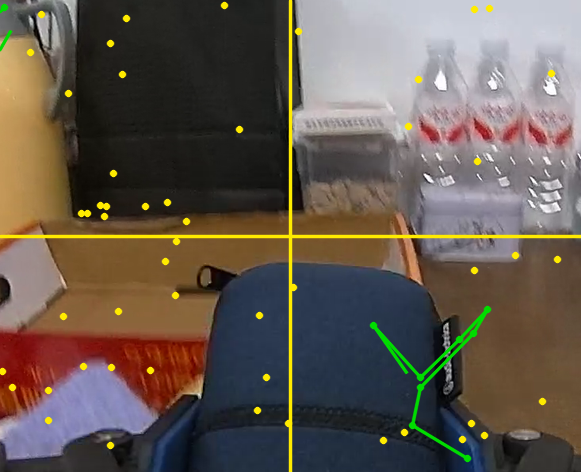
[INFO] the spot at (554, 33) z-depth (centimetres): 60.4
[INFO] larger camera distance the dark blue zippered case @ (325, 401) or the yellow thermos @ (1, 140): yellow thermos
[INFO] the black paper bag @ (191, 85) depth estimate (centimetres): 60.7
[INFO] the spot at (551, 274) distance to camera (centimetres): 51.5
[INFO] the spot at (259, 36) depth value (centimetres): 56.8
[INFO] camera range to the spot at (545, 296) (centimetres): 46.7
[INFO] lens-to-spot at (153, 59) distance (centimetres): 61.2
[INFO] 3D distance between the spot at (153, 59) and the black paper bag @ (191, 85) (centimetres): 5.5
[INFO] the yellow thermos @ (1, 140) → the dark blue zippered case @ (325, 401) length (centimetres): 52.3
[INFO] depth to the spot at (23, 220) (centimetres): 54.7
